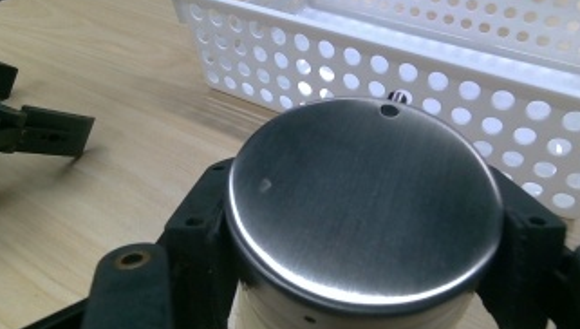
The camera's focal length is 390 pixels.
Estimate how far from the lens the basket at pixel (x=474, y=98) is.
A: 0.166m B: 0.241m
A: 0.166m
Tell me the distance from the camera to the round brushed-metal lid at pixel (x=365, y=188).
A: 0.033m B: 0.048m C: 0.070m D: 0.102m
C: 0.070m
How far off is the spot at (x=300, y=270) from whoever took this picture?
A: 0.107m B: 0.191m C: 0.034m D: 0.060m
D: 0.060m
